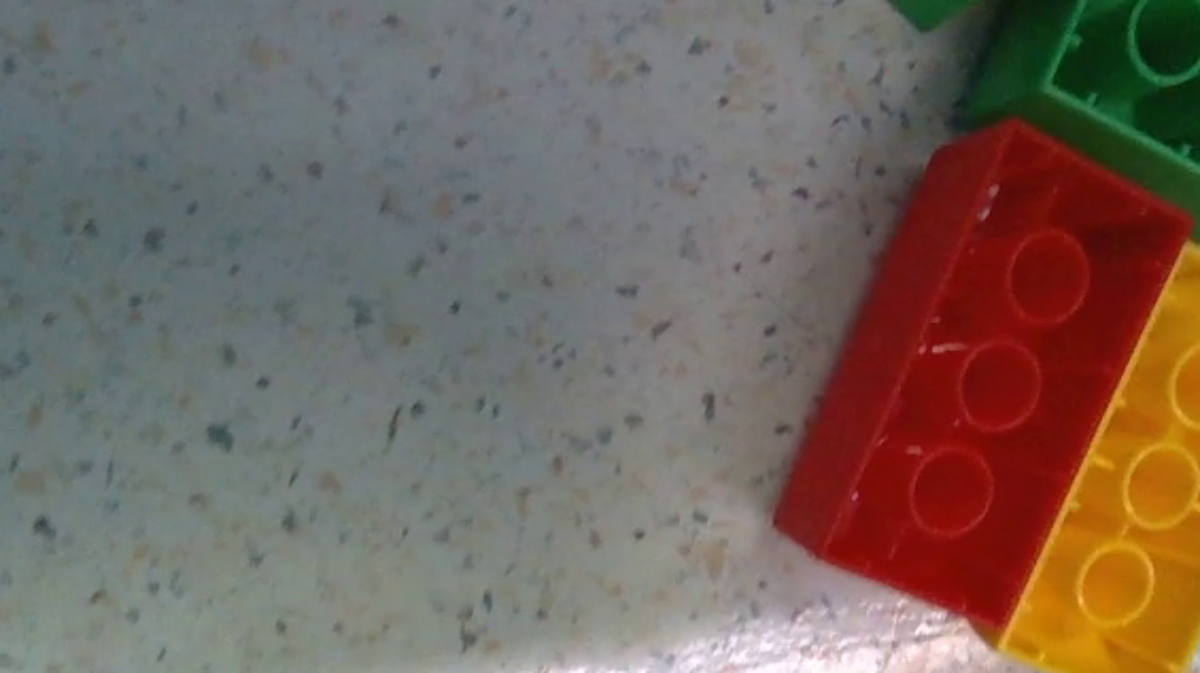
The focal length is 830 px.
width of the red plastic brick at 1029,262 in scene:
4 cm
